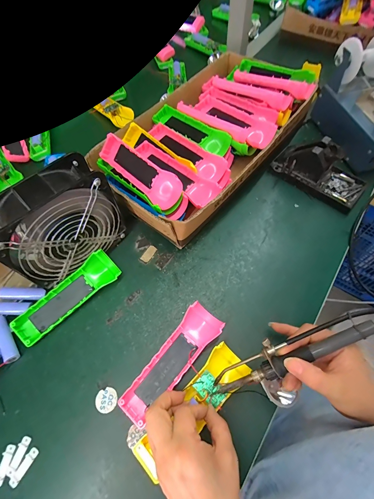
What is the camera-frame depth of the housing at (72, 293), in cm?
35.7
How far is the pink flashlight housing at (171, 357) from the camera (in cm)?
31.6
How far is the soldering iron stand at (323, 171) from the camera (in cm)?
43.2
